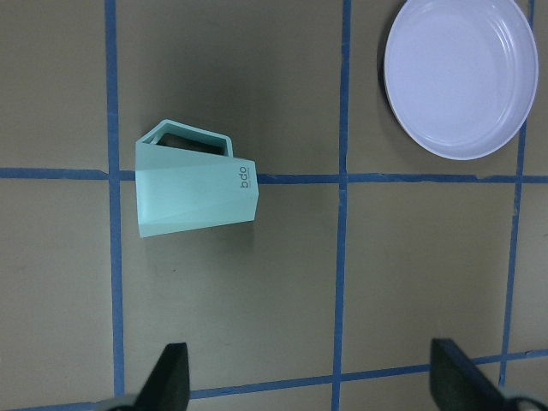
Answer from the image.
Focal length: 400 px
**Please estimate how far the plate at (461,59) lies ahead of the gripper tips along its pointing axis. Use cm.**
32.9

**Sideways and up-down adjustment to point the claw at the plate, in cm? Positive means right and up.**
[20.1, 19.4]

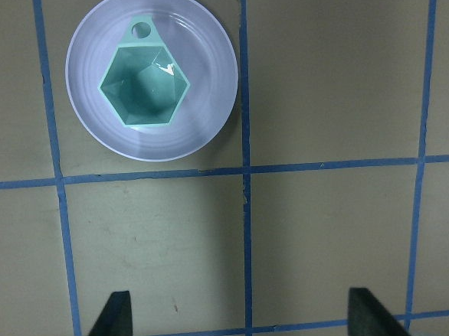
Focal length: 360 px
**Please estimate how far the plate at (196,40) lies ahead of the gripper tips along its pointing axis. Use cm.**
29.2

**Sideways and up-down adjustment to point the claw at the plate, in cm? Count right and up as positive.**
[-3.1, 18.3]

